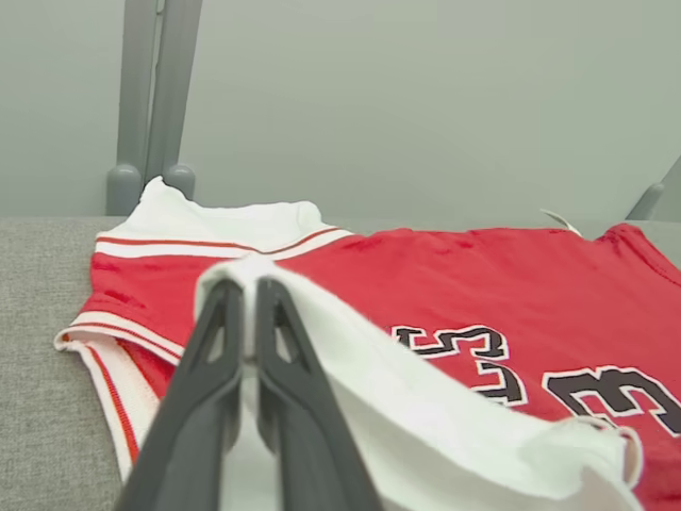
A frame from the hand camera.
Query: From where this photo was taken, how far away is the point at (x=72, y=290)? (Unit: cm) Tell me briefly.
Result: 22.6 cm, roughly.
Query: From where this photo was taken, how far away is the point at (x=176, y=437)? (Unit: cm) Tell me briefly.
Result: 6.4 cm, roughly.
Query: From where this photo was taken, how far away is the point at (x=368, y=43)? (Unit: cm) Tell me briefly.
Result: 63.2 cm, roughly.
